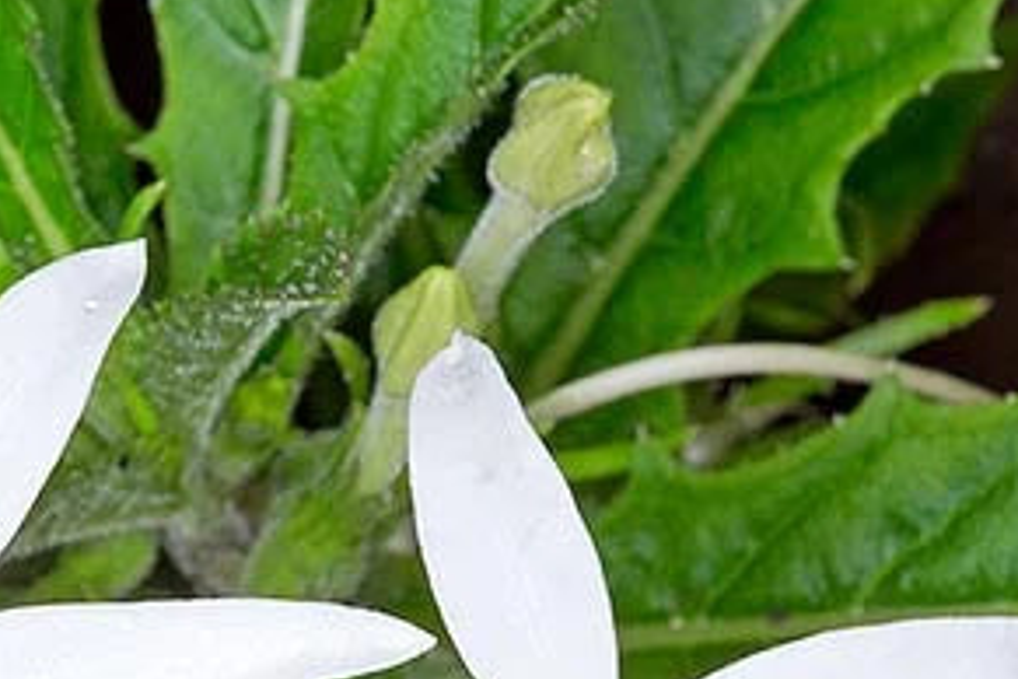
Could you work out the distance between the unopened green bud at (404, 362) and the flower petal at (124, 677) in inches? About 1.4 inches
